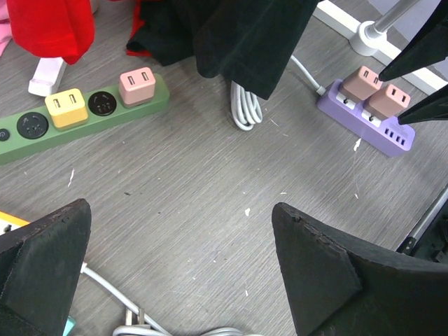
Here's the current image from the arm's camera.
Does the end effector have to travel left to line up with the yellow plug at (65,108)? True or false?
true

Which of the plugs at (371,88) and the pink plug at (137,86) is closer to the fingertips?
the pink plug

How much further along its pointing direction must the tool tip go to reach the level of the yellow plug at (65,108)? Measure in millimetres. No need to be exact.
roughly 186mm

